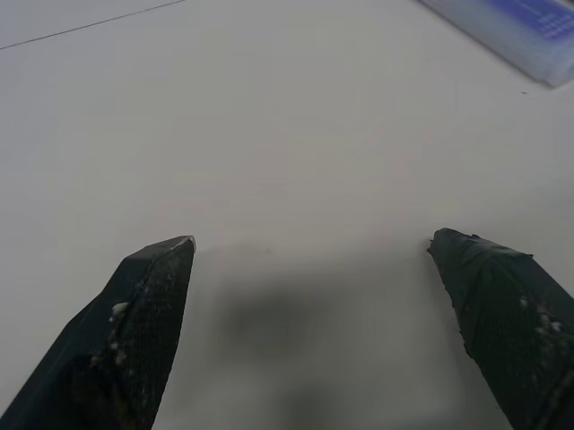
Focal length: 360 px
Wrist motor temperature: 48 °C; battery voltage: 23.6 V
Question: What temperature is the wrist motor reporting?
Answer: The wrist motor is reporting 48 °C.

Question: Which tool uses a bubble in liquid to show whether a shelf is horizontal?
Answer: A spirit level

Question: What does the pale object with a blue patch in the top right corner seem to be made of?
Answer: It seems to be made of plastic.

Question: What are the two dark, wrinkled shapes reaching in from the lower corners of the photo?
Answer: The gripper's fingers

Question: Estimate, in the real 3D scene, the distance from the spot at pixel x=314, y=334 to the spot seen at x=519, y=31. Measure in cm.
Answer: Measured point to point, the spot at pixel x=314, y=334 and the spot seen at x=519, y=31 are 13.2 cm apart.

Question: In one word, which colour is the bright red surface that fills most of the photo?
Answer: White

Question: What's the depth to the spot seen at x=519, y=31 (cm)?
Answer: The camera is separated from the spot seen at x=519, y=31 by 13.0 cm.

